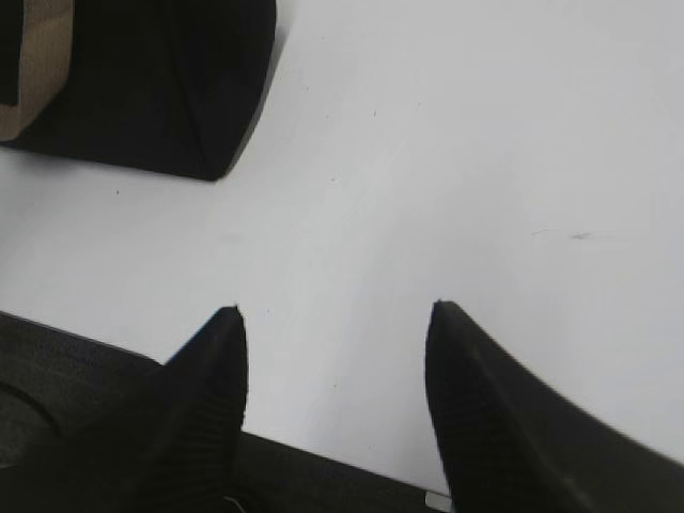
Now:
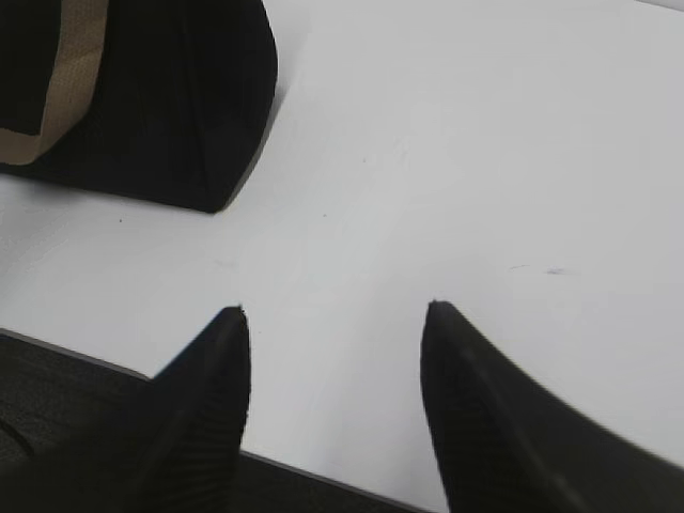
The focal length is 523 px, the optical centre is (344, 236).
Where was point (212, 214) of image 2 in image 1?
[212, 182]
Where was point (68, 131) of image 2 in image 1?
[49, 101]
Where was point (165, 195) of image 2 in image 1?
[160, 163]
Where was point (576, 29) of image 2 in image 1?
out of view
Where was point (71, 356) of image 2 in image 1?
[75, 338]
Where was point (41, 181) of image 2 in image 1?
[30, 150]
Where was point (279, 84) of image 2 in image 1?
[279, 24]
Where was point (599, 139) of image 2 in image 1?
[634, 82]
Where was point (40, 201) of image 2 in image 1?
[31, 172]
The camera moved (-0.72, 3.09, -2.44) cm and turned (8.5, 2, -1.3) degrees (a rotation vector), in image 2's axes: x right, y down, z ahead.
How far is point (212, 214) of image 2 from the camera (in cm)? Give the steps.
Same point in image 1: (212, 182)
Lens distortion: small
With the camera's turn undone = (212, 182) rotated by (-8.5, -2, 1.3) degrees = (193, 256)
Shift in y = 256 - 214 = 42 px
Pixels from centre = 256 - 236 = 20 px
Depth = (focal length * move down - pixels from centre * move ahead) / shift = (523 * 3.09 - 20 * (-2.44)) / 42 = (1616.07 - (-48.8)) / 42 = 1664.87 / 42 = 39.6 cm
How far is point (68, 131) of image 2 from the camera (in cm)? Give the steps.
Same point in image 1: (49, 101)
Lens distortion: small
With the camera's turn undone = (49, 101) rotated by (-8.5, -2, 1.3) degrees = (35, 173)
Shift in y = 173 - 131 = 42 px
Pixels from centre = 173 - 236 = -63 px
Depth = (focal length * move down - pixels from centre * move ahead) / shift = (523 * 3.09 - (-63) * (-2.44)) / 42 = (1616.07 - 153.72) / 42 = 1462.35 / 42 = 34.8 cm
